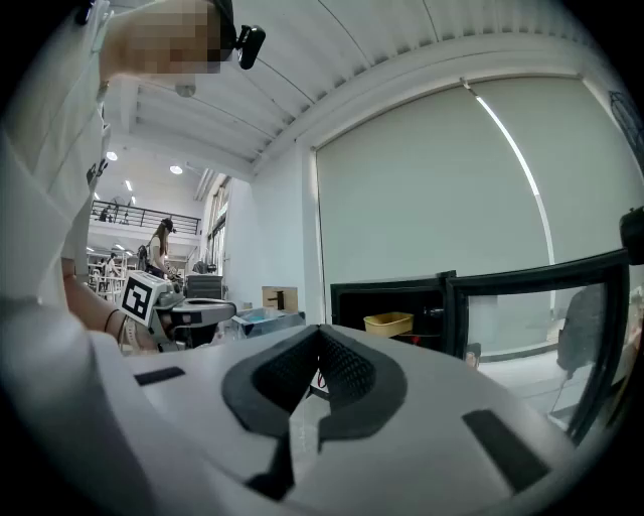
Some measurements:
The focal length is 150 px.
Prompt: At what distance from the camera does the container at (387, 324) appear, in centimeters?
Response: 41.1 centimeters

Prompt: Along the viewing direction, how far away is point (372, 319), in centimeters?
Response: 50.6 centimeters

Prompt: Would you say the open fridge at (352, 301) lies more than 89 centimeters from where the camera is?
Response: no

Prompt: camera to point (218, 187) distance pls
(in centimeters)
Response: 481.3 centimeters

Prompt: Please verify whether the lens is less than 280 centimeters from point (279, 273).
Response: yes

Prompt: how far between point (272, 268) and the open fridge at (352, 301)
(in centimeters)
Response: 123.4 centimeters

